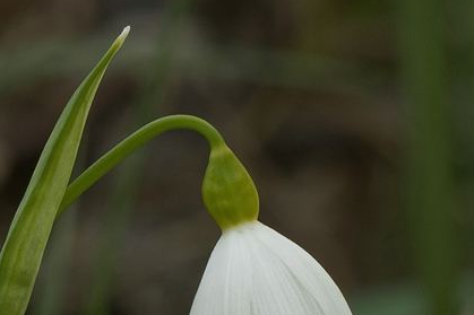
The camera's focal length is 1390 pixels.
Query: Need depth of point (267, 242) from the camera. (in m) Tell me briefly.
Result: Around 0.13 m.
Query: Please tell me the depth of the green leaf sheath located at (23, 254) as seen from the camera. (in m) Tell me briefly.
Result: Roughly 0.13 m from the viewpoint.
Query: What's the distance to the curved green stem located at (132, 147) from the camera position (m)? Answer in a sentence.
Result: It's about 0.12 m away.
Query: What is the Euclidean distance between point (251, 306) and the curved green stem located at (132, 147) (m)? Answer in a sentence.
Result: It comes to 0.02 m.
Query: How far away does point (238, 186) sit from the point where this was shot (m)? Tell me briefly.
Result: 0.13 m.
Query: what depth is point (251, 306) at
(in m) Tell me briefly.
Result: 0.13 m.
